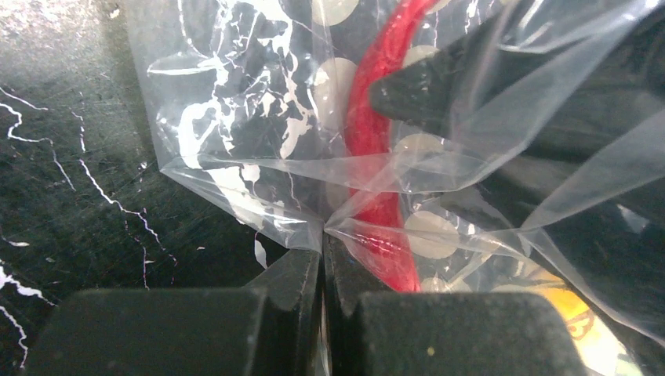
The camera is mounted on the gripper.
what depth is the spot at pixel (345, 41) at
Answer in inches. 5.4in from the camera.
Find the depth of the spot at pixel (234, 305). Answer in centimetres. About 3.3cm from the camera.
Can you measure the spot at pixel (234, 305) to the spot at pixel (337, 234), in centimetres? About 11.1cm apart.
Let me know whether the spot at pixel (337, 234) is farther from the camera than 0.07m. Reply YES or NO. YES
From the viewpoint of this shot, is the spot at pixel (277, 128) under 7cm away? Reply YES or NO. NO
